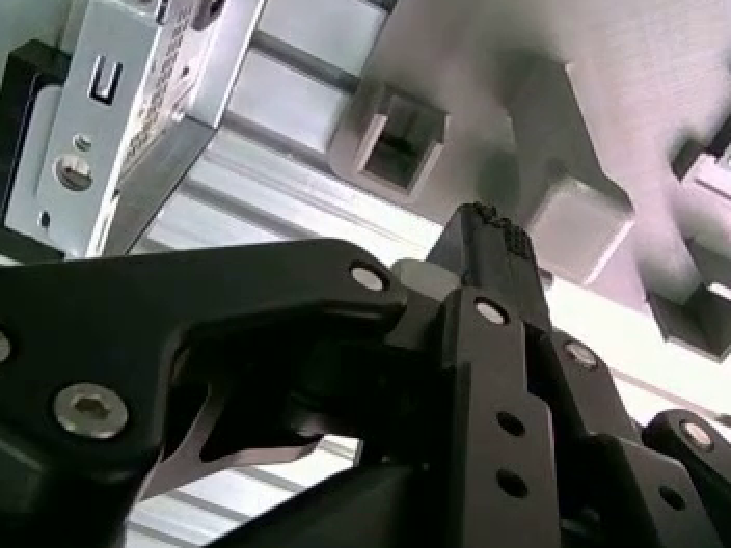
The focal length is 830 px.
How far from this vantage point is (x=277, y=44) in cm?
36.4

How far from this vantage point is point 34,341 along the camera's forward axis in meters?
0.081

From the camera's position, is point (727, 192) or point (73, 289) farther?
point (727, 192)

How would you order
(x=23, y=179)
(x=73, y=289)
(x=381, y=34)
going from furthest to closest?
(x=381, y=34) > (x=23, y=179) > (x=73, y=289)

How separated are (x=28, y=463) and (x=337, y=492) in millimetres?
30

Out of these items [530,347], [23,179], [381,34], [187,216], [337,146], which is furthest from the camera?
[187,216]

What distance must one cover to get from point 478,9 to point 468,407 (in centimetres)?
28.1

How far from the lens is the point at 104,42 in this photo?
7.55 inches

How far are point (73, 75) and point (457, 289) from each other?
118 mm

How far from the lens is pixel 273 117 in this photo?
0.381 m

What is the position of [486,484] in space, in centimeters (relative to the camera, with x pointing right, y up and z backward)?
(1.2, -2.1, -8.2)

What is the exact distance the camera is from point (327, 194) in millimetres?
398

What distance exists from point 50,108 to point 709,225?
296mm

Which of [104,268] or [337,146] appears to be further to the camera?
[337,146]

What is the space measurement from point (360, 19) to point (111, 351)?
296 mm

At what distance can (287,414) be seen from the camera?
0.381ft

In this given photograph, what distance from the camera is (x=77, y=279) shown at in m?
0.091

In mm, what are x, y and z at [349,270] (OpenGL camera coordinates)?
(-2, 0, -118)

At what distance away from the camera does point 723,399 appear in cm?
43.8

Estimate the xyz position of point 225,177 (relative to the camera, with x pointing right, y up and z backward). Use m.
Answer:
(-0.066, 0.045, -0.398)

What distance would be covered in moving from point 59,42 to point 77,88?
1.7 centimetres

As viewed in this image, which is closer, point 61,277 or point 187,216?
point 61,277

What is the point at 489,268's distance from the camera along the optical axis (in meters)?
0.147
